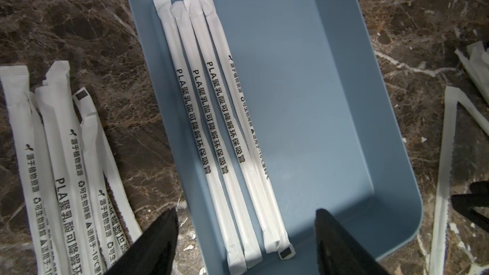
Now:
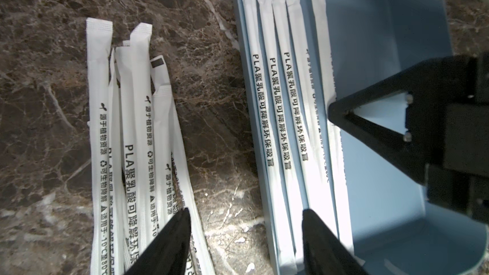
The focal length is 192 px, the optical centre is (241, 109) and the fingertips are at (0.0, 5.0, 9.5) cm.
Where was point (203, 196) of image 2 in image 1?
[146, 212]
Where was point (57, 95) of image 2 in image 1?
out of view
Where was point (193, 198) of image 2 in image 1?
[134, 217]
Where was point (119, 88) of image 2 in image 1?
[43, 126]
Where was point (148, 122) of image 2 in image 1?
[75, 154]
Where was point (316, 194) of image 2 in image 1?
[258, 192]
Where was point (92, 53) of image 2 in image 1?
[11, 99]
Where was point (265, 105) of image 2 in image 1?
[195, 116]
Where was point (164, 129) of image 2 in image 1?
[93, 158]
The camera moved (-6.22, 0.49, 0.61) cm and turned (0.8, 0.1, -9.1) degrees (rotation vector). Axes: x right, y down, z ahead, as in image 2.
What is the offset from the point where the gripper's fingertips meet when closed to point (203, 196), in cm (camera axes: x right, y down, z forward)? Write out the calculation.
In image 1: (146, 212)
Lens distortion: small
Without the rotation = (146, 212) rotated by (-0.8, -0.1, 9.1) degrees = (129, 199)
Shift in x = 129 − 203 = -74 px
Pixels from centre = 129 − 241 = -112 px
Depth = (focal length × move right − pixels from centre × move ahead) / shift = (192 × (-6.22) − (-112) × 0.61) / (-74) = (-1194.24 − (-68.32)) / (-74) = -1125.92 / (-74) = 15.2 cm
Right of the camera ≈ -3.0 cm
Down from the camera ≈ 6.4 cm
Offset = (right, down, depth) − fingertips = (-3.0, 6.4, 15.2) − (0.0, 5.0, 9.5) = (-3.0, 1.4, 5.7) cm
Between the fingers? no
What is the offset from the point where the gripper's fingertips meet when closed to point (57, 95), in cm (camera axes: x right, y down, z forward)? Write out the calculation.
In image 1: out of view, so can't triangulate
Depth by eye ≈ 14.1 cm
Right of the camera = (x − centre x) × depth / focal length = (57 − 241) × 14.1 / 192 = -13.5 cm
Down from the camera = (y − centre y) × depth / focal length = (95 − 109) × 14.1 / 192 = -1.0 cm
Offset = (right, down, depth) − fingertips = (-13.5, -1.0, 14.1) − (0.0, 5.0, 9.5) = (-13.5, -6.0, 4.6) cm
Between the fingers? no
